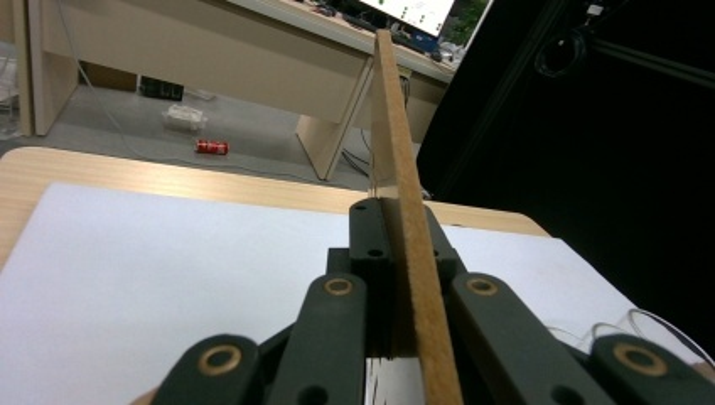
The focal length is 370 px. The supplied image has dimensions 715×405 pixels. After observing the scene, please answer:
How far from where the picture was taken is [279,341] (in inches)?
2.64

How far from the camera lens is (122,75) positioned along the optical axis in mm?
1889

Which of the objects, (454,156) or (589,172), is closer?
(589,172)

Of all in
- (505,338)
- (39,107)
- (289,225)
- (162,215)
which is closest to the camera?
(505,338)

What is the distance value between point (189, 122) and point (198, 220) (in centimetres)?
170.4

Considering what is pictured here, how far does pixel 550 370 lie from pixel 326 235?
343 mm

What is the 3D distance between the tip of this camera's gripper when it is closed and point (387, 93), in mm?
43

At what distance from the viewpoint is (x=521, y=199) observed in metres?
1.468

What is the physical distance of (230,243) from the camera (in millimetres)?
323

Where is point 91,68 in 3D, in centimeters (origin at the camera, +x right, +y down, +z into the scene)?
(-131.3, -66.9, 179.7)

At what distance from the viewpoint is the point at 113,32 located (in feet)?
4.124

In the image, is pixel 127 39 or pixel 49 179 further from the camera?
pixel 127 39

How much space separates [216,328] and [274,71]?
57.28 inches

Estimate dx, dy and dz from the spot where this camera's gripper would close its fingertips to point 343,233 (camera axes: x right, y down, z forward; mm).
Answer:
(-24, 26, 289)

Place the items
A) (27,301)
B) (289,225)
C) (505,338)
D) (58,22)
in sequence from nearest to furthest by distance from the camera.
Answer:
(505,338)
(27,301)
(289,225)
(58,22)

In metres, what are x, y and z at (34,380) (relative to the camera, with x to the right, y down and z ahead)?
(-0.166, 0.091, 0.187)

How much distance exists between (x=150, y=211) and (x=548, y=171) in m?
1.404

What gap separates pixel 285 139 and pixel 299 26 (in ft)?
2.855

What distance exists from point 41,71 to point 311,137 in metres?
1.204

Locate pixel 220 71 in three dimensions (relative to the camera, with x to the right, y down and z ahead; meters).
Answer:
(-0.549, -0.528, 1.464)

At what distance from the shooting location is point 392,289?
0.083m

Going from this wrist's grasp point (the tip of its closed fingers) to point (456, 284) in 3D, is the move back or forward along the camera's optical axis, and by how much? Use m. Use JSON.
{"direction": "back", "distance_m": 0.042}

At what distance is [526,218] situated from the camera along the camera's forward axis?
730 mm

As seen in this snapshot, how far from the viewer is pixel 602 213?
1216 millimetres

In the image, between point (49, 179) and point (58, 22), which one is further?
point (58, 22)

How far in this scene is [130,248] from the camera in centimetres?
27.8

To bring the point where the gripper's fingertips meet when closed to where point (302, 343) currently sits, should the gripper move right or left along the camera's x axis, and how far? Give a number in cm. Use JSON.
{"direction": "left", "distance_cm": 1.8}
